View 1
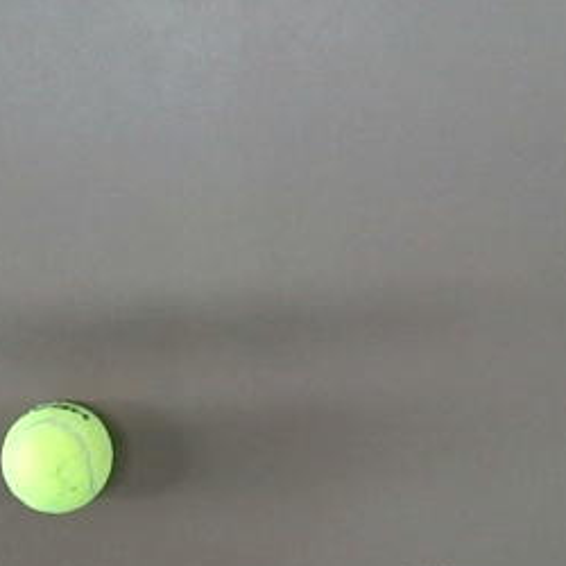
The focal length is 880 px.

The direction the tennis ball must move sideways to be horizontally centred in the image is right.
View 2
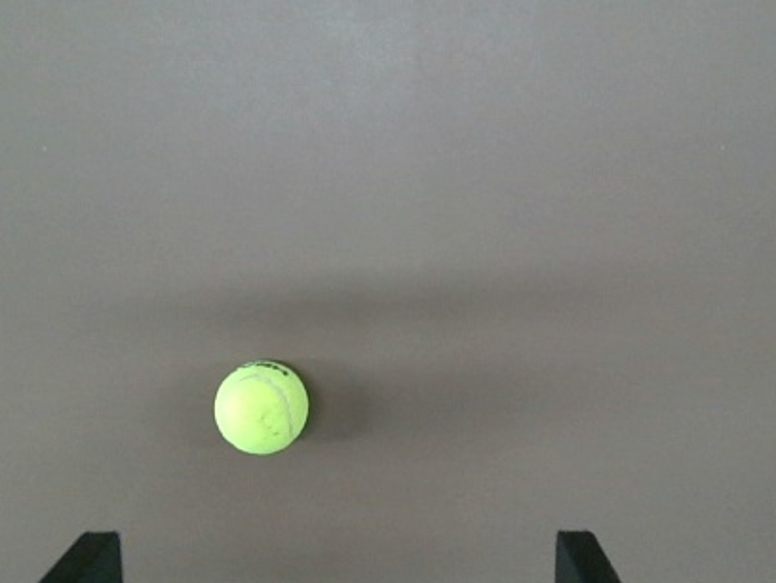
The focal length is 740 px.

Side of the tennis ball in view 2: left.
